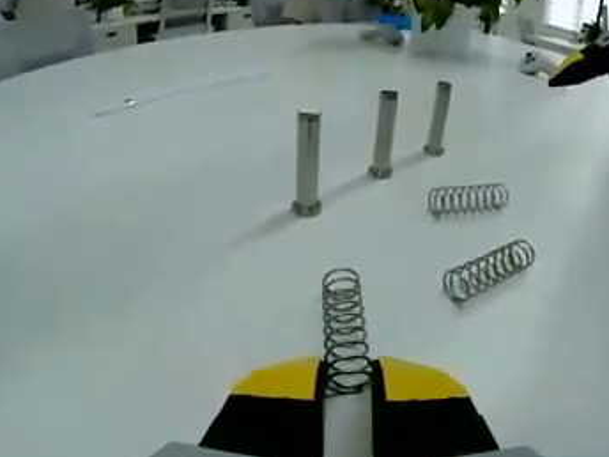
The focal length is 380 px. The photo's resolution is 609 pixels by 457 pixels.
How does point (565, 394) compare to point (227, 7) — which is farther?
point (227, 7)

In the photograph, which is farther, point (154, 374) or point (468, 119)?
point (468, 119)

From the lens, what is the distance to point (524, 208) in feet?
0.70

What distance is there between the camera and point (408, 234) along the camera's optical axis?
19.4 cm

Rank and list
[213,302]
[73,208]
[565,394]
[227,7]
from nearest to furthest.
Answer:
[565,394]
[213,302]
[73,208]
[227,7]

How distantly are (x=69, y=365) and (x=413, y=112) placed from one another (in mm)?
370

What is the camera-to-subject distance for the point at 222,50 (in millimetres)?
696

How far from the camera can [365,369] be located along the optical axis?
12.6 centimetres

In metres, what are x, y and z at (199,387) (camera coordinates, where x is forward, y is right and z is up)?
(0.121, -0.038, -0.056)

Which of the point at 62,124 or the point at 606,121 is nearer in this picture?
the point at 62,124

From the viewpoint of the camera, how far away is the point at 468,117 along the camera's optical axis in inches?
14.45

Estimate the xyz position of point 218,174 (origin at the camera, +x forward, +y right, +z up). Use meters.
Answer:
(0.250, -0.059, 0.036)

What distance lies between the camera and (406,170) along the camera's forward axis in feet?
0.84

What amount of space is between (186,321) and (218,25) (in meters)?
3.28

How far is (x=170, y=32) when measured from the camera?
2.55 m

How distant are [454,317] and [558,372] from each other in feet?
0.17

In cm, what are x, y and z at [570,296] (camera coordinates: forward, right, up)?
(14.8, 12.8, -3.8)

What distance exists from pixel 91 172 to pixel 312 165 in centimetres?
17.7

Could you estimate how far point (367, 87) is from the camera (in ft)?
1.48

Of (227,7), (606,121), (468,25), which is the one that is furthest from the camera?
(227,7)

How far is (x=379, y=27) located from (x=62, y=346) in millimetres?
949

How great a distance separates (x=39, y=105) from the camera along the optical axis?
418 mm

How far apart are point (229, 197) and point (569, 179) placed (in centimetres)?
26.2
